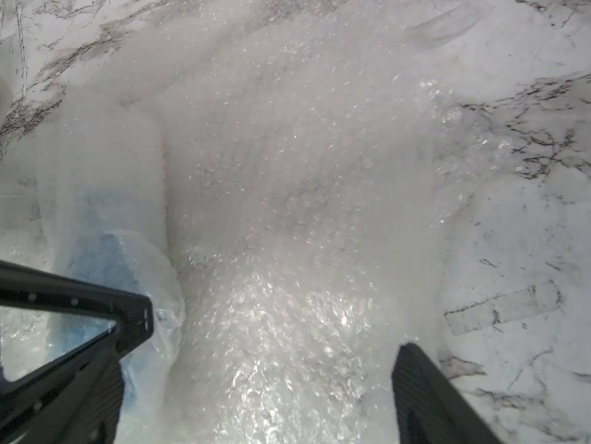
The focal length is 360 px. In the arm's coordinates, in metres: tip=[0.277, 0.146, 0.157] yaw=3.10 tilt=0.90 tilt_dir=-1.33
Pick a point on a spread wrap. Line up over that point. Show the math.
Spread wrap: at (300, 192)
Where the gripper would land: (323, 350)
Gap right in the image ≈ -0.010 m
Gap up in the image ≈ 0.097 m
Image right, in the arm's axes = (cos(yaw), sin(yaw)) = (cos(3.10), sin(3.10)) = (-0.999, 0.042)
Image up, in the arm's axes = (-sin(yaw), cos(yaw)) = (-0.042, -0.999)
Move = gap right × image right + gap up × image up = -0.010 × (-0.999, 0.042) + 0.097 × (-0.042, -0.999) = (0.006, -0.097) m
Target = tip + move = (0.277, 0.146) + (0.006, -0.097) = (0.283, 0.049) m
Distance to move = √(0.006² + (-0.097)²) = 0.097 m
Lined up before the move (within 0.02 m)? 0.097 ≥ 0.02, so no
